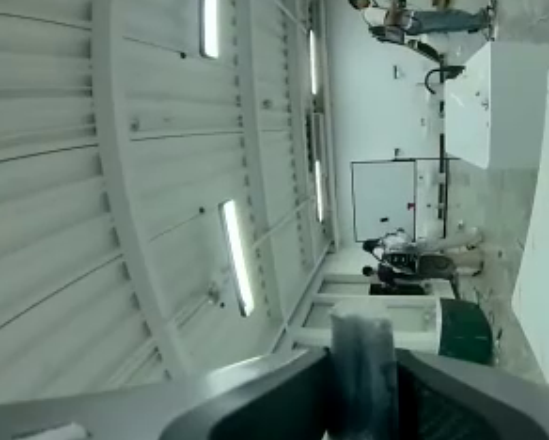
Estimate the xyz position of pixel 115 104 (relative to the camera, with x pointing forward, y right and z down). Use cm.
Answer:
(172.6, -103.0, -69.8)

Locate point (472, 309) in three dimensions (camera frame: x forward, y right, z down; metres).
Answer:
(2.959, 2.471, 1.209)

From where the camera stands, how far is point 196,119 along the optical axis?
9.218 feet

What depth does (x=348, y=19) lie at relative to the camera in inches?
184.48

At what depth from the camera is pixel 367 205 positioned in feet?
13.292

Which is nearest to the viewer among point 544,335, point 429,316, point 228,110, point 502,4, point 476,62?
point 544,335

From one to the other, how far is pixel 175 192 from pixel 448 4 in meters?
5.468

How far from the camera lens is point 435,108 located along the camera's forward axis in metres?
4.546

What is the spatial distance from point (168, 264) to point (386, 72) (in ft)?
15.944

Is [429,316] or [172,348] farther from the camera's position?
[429,316]

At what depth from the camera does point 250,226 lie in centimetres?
391.9

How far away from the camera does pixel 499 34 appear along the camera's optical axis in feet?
6.495

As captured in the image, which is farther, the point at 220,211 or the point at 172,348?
the point at 220,211

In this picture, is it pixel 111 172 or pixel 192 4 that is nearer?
pixel 111 172

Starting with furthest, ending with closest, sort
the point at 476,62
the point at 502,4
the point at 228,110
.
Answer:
the point at 228,110, the point at 502,4, the point at 476,62

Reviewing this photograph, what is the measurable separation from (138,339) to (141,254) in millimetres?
705

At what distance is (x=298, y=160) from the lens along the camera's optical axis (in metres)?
5.266

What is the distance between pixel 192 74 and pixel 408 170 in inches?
116.36

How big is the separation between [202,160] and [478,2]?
3844mm

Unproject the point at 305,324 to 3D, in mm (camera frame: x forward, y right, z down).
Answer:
(4798, 475, 1806)

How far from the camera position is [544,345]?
0.474 m

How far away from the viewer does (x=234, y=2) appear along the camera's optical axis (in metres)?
3.150

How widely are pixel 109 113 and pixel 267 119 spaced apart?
280.5 cm
